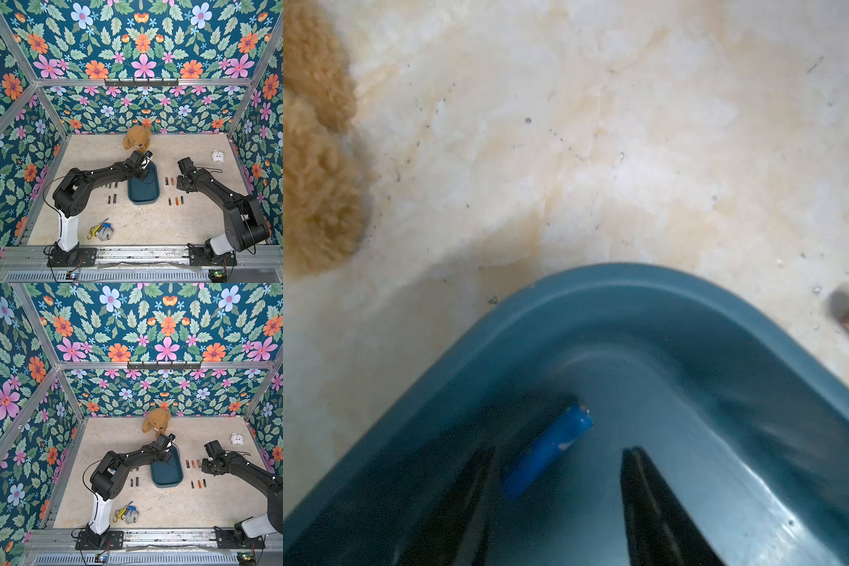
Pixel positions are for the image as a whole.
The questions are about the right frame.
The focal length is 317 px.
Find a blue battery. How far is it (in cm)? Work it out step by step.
Position in the image: (546, 453)
Edge pixels: (503, 491), (587, 409)
Size in the image = √((587 − 503)² + (491 − 409)²) = 117 px
Real size ≈ 4.3 cm
Depth = focal length × real size ÷ size in the image = 317 × 4.3 ÷ 117 = 11.7 cm
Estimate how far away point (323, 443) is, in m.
0.137
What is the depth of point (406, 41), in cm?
18.2
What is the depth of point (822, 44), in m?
0.160
